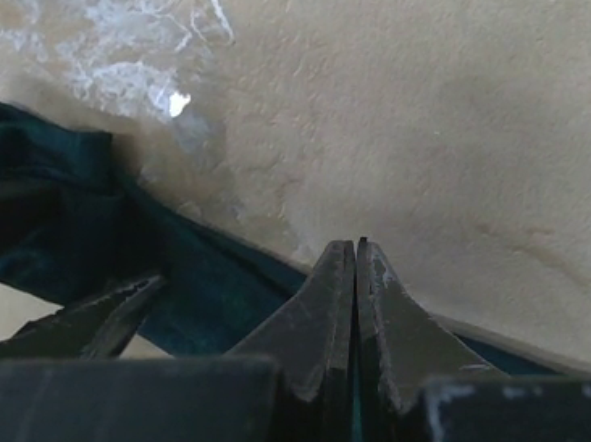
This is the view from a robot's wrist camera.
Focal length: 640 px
### Which one's nearer, the spot at pixel [325, 66] or the spot at pixel [70, 220]?
The spot at pixel [325, 66]

### Of the spot at pixel [454, 137] and the spot at pixel [58, 191], which is a longer way from the camera?
The spot at pixel [58, 191]

### Work out how far the spot at pixel [493, 144] is from the camera's viewpoint. (in cm)
16 cm

### What distance is the spot at pixel [504, 168] from the camera at in cm?
16 cm

### how far between the spot at pixel [325, 66] and the spot at pixel [454, 137]
(in cm)
4 cm

### Depth estimate for the spot at pixel [286, 249], please. (in cm)
20 cm

